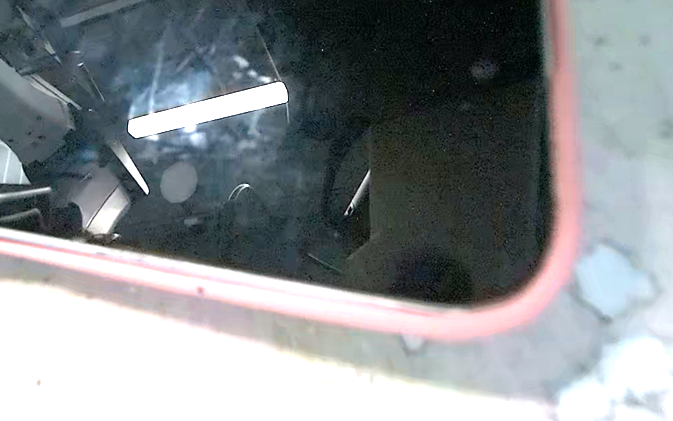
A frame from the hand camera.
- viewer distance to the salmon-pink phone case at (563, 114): 7.1cm.
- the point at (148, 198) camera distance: 8.1cm.
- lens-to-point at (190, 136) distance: 8.1cm.
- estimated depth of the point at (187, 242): 7.9cm.
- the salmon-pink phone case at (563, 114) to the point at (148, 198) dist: 6.6cm.
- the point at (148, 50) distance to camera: 8.4cm.
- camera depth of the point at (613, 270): 6.8cm.
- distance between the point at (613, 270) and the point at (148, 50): 8.0cm.
